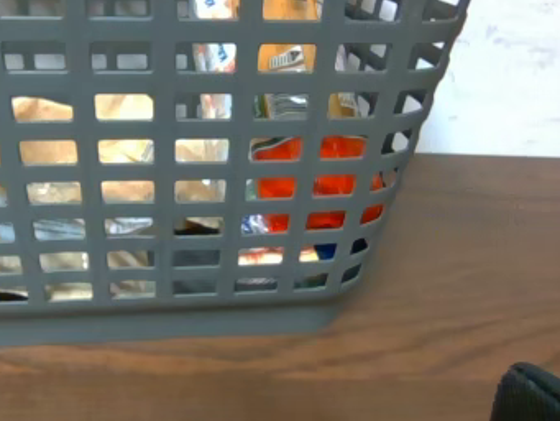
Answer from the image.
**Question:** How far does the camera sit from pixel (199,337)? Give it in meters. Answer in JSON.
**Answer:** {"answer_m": 0.343}

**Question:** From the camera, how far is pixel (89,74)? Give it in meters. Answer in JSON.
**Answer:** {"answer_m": 0.218}

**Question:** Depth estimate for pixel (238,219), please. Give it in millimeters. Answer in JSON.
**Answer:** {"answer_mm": 280}

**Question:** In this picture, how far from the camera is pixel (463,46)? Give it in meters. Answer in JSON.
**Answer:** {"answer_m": 0.599}

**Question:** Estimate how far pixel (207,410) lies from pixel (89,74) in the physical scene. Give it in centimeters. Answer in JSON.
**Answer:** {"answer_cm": 19.0}

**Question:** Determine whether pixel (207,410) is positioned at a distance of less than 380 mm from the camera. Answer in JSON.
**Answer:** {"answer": true}

